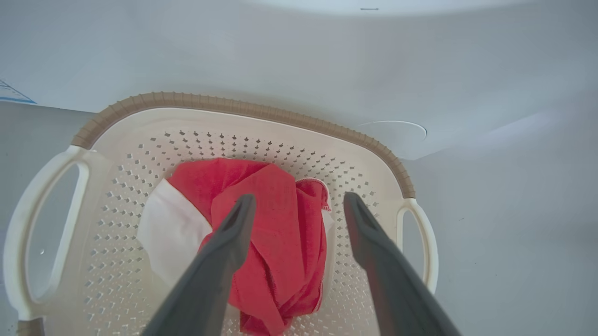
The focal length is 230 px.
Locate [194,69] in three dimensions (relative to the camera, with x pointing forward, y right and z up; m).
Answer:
(0.202, -0.094, 0.100)

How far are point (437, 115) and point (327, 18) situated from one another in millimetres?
199

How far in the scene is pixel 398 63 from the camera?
192 mm

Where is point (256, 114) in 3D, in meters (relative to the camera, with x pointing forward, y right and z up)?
(0.215, -0.040, 0.062)

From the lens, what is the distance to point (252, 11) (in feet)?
0.481

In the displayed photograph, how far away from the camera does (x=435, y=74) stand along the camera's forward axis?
0.669 feet

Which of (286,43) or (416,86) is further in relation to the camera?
(416,86)

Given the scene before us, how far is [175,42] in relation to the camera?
6.78 inches

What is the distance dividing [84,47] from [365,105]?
0.865 ft

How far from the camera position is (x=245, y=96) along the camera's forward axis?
0.799ft

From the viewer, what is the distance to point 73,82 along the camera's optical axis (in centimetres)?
21.7

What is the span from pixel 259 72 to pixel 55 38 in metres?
0.160

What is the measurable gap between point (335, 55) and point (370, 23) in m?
0.037

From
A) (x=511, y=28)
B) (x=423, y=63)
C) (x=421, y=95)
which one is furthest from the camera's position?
(x=421, y=95)

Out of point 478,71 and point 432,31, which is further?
point 478,71

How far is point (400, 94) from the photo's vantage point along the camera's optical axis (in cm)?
23.6

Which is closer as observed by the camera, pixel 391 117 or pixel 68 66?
pixel 68 66

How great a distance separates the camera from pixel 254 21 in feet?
0.507

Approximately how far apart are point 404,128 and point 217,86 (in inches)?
9.66

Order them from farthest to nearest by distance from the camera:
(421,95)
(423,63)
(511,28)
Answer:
(421,95) → (423,63) → (511,28)

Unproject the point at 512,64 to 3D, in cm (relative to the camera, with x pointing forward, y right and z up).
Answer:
(18.6, 18.4, 10.0)

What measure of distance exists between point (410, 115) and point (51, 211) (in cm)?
39.0

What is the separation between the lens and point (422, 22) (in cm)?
15.2
